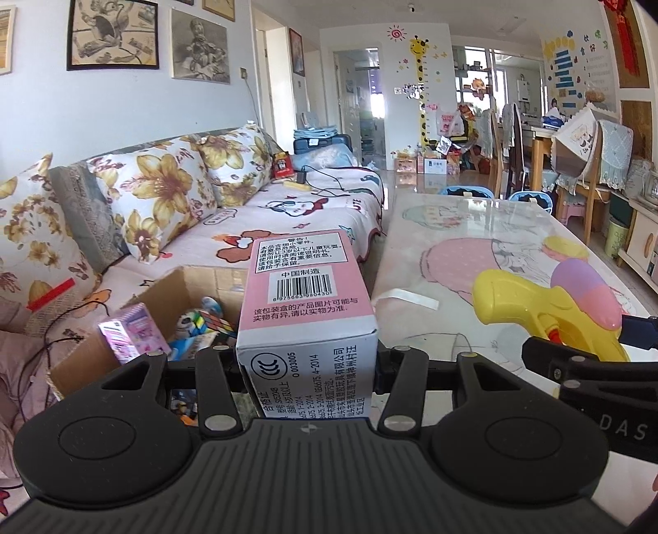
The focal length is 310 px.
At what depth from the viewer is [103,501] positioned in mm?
34

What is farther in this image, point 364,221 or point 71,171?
point 364,221

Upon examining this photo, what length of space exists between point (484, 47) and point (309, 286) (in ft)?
15.57

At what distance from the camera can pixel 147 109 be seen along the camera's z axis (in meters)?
1.00

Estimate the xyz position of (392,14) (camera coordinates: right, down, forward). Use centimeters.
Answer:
(93.2, -305.6, 259.4)

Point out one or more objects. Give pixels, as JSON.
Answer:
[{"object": "water gun", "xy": [535, 304]}, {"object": "small purple carton", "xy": [134, 330]}, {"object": "white strip", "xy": [409, 298]}, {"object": "open cardboard box", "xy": [165, 295]}]

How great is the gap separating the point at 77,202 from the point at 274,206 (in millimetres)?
644

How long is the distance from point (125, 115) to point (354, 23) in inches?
133.72

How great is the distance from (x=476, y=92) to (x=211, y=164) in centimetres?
393.2

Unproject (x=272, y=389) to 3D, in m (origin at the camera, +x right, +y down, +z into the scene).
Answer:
(-0.014, 0.042, 0.107)

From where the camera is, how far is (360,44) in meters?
2.97

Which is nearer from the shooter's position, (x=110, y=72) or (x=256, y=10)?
(x=110, y=72)

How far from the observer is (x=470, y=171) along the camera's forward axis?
130.09 inches

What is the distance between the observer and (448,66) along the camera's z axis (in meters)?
2.89

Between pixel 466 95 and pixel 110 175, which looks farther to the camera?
pixel 466 95

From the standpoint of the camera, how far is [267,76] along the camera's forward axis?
7.278 ft

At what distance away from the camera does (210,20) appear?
1239 millimetres

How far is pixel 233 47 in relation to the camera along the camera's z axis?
5.009 feet
